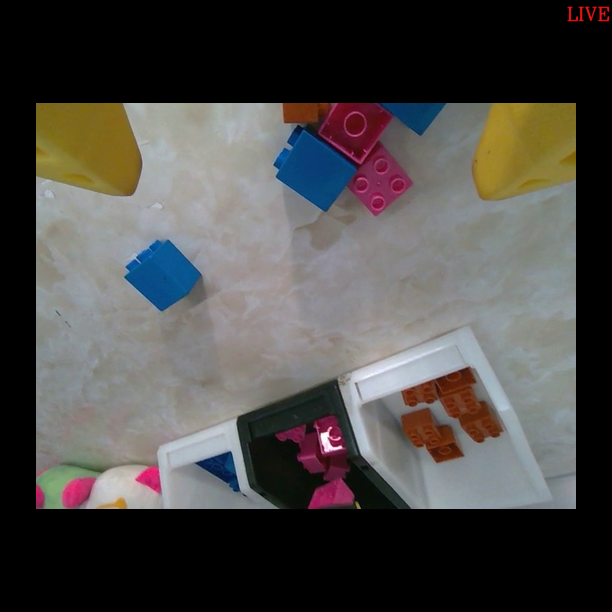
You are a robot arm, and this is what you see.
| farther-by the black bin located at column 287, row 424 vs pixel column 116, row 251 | 4.5 cm |
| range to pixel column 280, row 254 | 26.7 cm |
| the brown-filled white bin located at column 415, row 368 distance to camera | 27.4 cm |
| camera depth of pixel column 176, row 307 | 30.5 cm |
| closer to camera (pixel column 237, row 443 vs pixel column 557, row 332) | Pixel column 557, row 332 |
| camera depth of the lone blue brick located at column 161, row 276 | 24.9 cm |
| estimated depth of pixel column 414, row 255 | 25.9 cm |
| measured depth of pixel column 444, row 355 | 26.5 cm |
